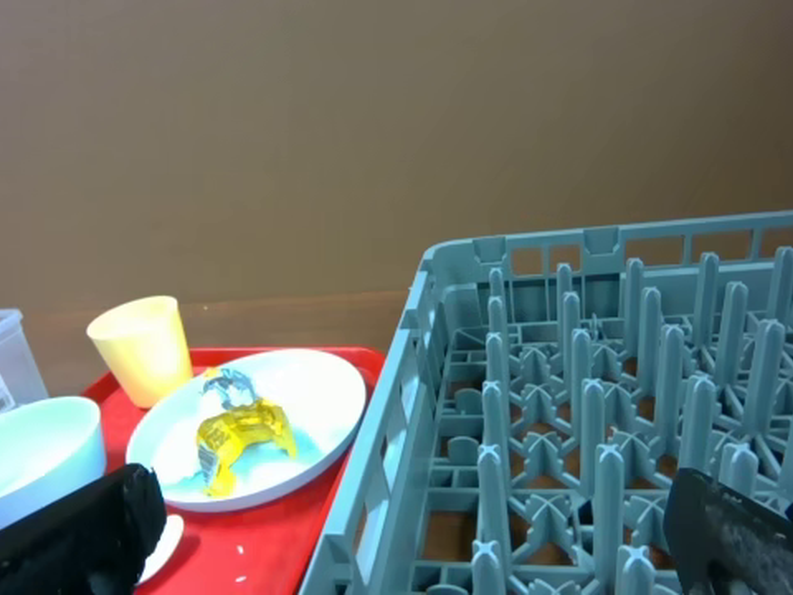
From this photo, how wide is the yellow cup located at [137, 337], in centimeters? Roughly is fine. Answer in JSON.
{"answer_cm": 7}
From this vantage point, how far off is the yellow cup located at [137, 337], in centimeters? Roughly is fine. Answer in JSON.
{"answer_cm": 44}
